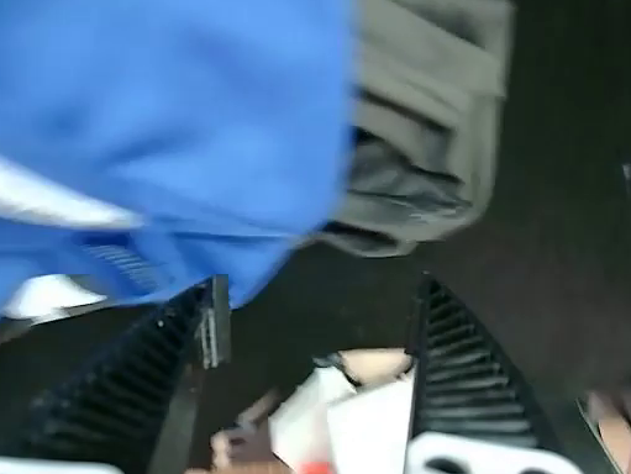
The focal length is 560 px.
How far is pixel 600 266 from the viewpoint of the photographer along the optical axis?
21.8 centimetres

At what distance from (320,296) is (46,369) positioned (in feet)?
0.372

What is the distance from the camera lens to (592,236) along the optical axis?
0.210 meters

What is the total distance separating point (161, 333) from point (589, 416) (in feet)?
0.799

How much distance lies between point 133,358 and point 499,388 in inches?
2.50

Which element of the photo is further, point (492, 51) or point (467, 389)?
point (492, 51)

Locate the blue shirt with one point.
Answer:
(115,78)

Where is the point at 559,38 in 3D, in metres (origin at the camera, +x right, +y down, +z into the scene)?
(0.072, -0.059, 0.171)

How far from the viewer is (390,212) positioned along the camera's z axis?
19.8cm

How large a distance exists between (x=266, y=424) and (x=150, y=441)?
178mm

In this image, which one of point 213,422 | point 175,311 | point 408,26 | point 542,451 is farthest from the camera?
point 213,422

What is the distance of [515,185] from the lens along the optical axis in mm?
198

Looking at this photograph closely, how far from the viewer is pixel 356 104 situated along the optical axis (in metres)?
0.175

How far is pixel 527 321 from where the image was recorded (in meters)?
0.233

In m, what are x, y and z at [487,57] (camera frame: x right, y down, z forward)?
(0.051, -0.054, 0.172)

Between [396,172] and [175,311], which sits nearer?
[175,311]

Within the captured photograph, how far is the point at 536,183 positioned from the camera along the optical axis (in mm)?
198

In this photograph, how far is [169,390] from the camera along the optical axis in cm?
9.7
